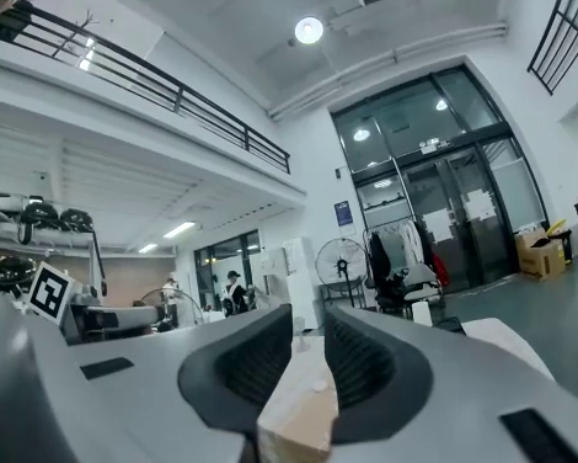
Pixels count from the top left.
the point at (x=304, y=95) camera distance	3.64 m
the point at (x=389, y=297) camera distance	2.76 m
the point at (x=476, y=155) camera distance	2.37 m
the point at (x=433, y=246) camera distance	2.86 m
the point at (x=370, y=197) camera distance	3.55 m
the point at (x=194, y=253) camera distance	5.80 m
